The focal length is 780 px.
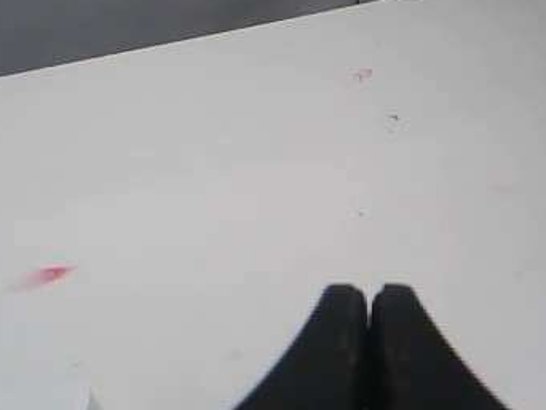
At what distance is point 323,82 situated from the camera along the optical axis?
1.858 feet

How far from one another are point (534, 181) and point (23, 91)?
1.389ft

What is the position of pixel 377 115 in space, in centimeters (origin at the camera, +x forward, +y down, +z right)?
(51.3, -5.9, 6.9)

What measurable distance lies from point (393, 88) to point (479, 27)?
0.337 feet

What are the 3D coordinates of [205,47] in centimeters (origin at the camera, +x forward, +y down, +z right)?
(65.7, -13.1, -5.6)

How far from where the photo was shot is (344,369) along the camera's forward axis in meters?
0.090

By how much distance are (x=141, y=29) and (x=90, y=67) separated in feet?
0.998

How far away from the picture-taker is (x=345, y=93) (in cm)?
54.6

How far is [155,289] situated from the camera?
1.388 ft

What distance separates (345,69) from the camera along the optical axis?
57.4 centimetres

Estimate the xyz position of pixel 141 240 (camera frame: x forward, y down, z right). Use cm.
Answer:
(46.2, 2.0, -7.4)

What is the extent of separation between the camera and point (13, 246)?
0.484 metres

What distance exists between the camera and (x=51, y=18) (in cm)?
94.5

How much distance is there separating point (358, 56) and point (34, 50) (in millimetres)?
519

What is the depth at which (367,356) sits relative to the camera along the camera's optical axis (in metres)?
0.101

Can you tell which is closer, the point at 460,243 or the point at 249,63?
the point at 460,243

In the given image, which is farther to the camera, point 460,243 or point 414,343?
point 460,243

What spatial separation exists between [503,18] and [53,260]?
367 mm

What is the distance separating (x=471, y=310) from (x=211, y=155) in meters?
0.221

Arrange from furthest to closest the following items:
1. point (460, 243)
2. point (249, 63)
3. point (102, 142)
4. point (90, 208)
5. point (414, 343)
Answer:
point (249, 63)
point (102, 142)
point (90, 208)
point (460, 243)
point (414, 343)

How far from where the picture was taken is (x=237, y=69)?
61.2 centimetres

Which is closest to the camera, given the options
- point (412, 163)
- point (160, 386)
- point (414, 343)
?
point (414, 343)
